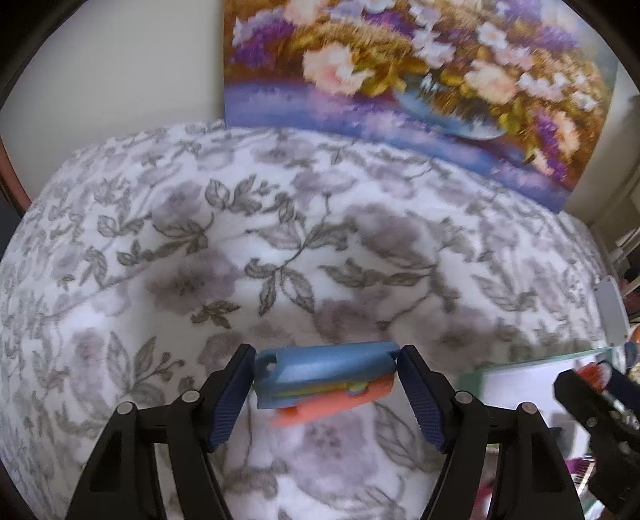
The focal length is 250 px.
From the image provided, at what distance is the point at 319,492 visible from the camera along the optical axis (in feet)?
0.38

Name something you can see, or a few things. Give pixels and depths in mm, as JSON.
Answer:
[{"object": "flower painting", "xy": [420, 80], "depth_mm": 208}, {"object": "floral cloth", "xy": [280, 248], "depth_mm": 190}, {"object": "blue-and-orange case", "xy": [324, 380], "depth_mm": 97}]

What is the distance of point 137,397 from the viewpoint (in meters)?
0.13

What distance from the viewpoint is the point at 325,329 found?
16.8 cm

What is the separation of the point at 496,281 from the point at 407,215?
0.371ft

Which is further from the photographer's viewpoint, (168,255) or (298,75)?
(298,75)

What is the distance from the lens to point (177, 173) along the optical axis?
0.778 ft

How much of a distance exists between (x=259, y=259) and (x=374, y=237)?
0.10m

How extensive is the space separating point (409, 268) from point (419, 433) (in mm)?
130

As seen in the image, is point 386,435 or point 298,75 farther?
point 298,75

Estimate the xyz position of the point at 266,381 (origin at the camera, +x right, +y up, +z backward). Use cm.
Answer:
(-2.3, -4.0, -9.2)

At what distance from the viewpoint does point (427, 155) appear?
0.29 m

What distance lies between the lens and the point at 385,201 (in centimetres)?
23.1

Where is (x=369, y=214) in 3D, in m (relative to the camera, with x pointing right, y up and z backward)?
(0.039, 0.058, -0.205)

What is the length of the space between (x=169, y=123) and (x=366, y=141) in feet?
1.12

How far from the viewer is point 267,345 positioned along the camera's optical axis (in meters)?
0.16

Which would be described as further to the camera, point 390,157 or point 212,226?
point 390,157

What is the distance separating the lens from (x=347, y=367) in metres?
0.10
